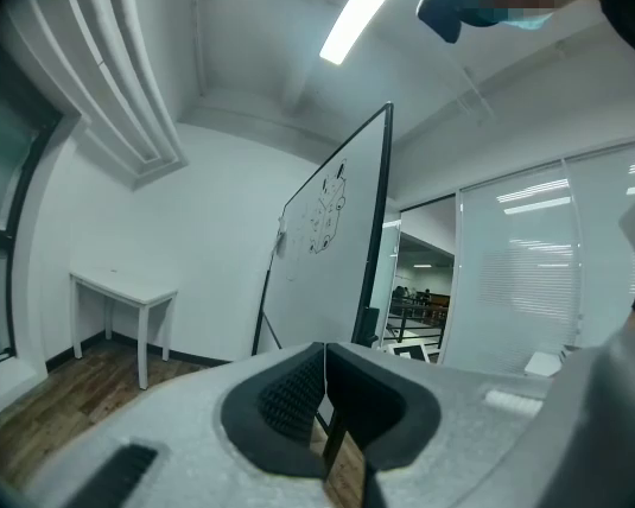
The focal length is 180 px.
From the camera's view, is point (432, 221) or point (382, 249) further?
point (432, 221)

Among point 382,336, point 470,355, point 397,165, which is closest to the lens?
point 470,355

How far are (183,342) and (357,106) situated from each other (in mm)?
3737

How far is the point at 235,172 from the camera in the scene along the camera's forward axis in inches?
71.94

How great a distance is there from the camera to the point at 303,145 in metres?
2.22

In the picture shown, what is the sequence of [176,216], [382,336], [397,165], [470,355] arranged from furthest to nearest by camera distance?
[397,165] → [382,336] → [176,216] → [470,355]

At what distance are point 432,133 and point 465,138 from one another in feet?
2.04

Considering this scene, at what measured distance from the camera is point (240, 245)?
180.5cm

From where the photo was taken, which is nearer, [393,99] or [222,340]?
[222,340]

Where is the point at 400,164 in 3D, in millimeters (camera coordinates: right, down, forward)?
(1440, -1582, 2776)

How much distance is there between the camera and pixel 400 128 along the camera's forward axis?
94.92 inches

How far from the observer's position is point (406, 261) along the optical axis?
10.574 feet

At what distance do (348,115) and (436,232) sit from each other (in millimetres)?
2535

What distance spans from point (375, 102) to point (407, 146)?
1022 millimetres

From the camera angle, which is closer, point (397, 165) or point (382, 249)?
point (382, 249)

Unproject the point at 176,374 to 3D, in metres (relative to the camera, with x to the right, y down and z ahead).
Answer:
(-1.372, 1.147, 1.274)

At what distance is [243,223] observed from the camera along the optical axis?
1828 millimetres

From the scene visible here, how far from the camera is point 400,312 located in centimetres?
297.0

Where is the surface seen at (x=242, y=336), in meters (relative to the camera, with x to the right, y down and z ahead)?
(-0.809, 0.883, 1.751)

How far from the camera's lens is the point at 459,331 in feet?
4.39

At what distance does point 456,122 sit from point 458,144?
0.42 metres

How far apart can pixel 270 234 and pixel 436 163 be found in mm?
2534

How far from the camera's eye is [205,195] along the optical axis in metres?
1.71
